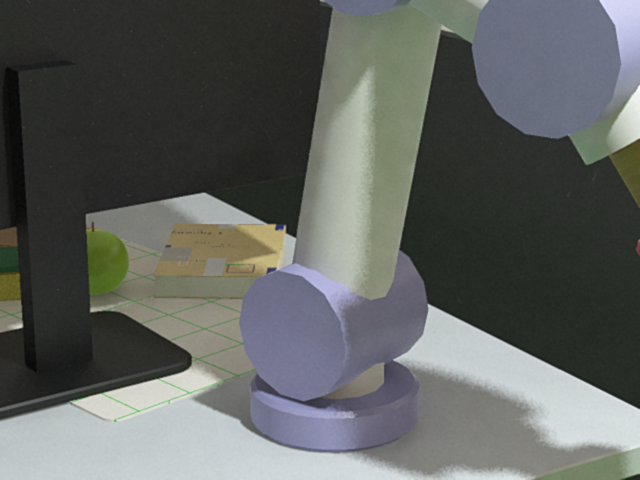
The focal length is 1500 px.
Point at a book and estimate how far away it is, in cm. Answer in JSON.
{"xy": [218, 259], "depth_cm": 159.1}
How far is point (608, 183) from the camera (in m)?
1.517
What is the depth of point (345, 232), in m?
1.165
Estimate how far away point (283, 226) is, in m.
1.706
